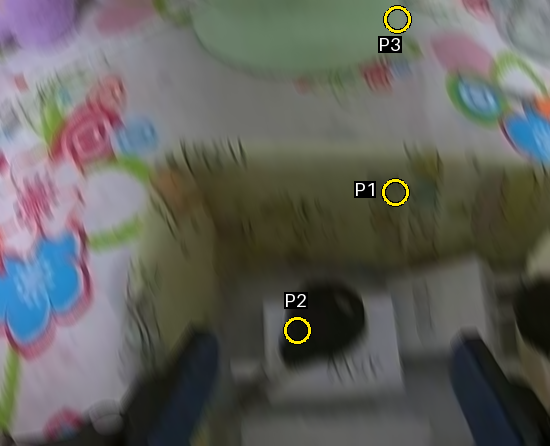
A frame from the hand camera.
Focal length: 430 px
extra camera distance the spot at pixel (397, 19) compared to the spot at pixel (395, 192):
17 centimetres
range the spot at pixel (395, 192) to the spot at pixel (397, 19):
24 centimetres
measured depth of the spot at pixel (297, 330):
17 centimetres
